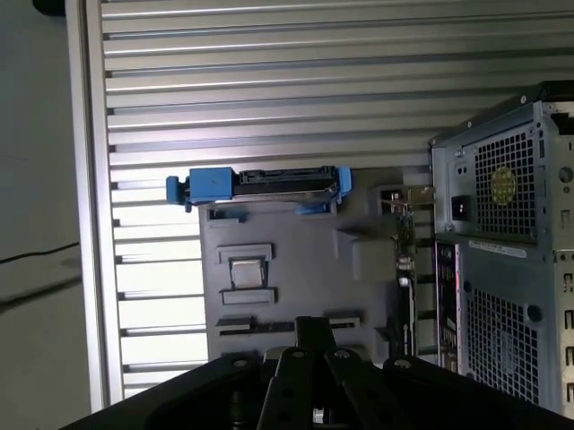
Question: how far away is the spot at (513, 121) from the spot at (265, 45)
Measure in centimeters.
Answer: approx 25.0 cm

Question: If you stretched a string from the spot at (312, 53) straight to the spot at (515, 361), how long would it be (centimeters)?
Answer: approx 33.4 cm

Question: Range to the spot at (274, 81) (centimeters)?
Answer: Roughly 37.6 cm from the viewpoint.

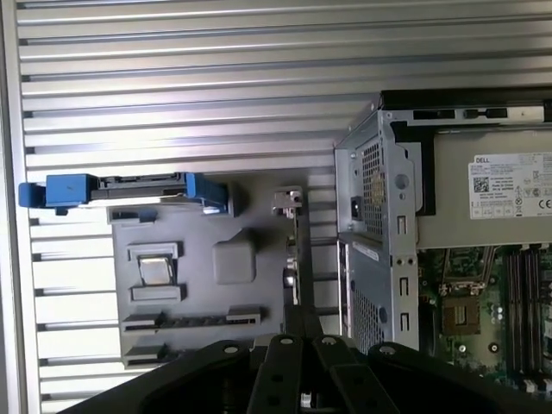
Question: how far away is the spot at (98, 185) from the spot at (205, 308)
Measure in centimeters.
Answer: approx 19.4 cm

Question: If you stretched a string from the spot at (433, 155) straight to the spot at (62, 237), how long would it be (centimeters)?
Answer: approx 38.0 cm

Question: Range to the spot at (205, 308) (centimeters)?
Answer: Roughly 37.0 cm from the viewpoint.

